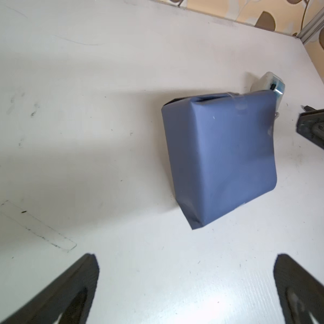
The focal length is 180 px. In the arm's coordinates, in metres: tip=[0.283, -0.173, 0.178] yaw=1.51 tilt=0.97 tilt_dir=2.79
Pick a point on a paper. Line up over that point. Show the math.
Paper: pixel (220, 157)
Where the gripper would land: (134, 258)
Offset right in the image ≈ 0.064 m
Offset up in the image ≈ 0.096 m
Image right, in the arm's axes = (cos(yaw), sin(yaw)) = (cos(1.51), sin(1.51)) = (0.061, 0.998)
Image up, in the arm's axes = (-sin(yaw), cos(yaw)) = (-0.998, 0.061)
Move = offset right * image right + offset up * image up = 0.064 * (0.061, 0.998) + 0.096 * (-0.998, 0.061) = (-0.092, 0.070) m
Target = tip + move = (0.283, -0.173) + (-0.092, 0.070) = (0.191, -0.103) m
Length of the move = sqrt((-0.092)^2 + 0.070^2) = 0.116 m
Lined up already (within 0.02 m)? 0.116 >= 0.02, so no
